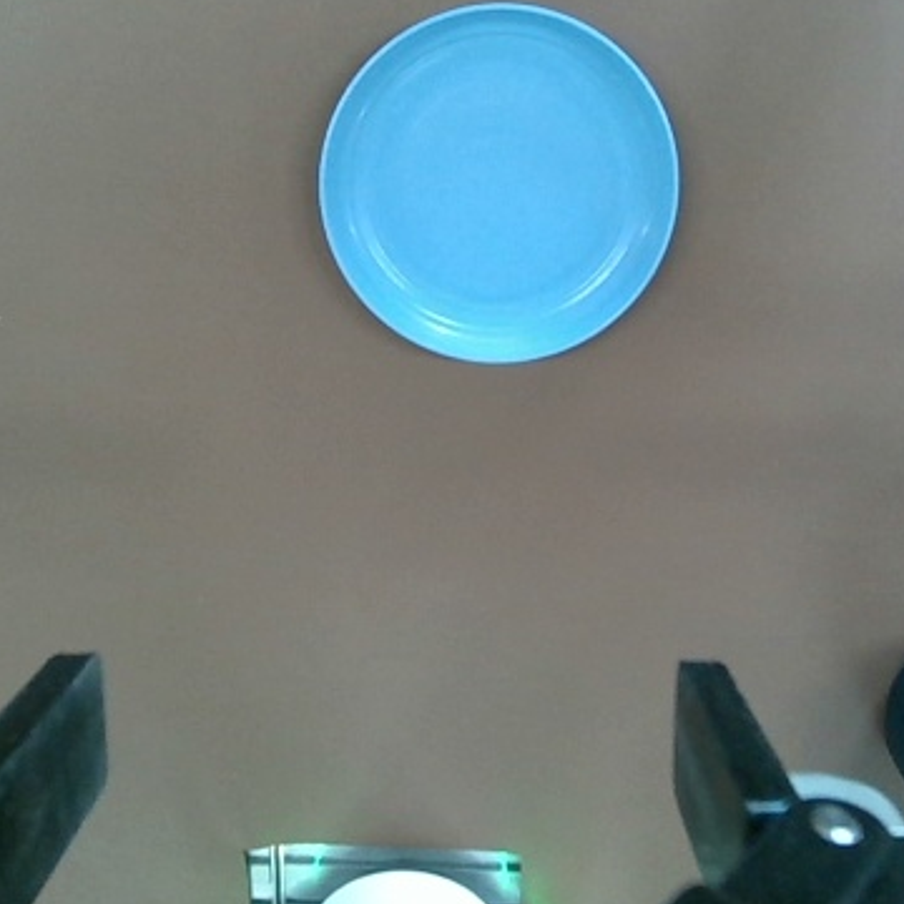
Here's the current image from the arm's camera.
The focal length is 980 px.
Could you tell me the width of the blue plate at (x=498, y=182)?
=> about 20.0 centimeters
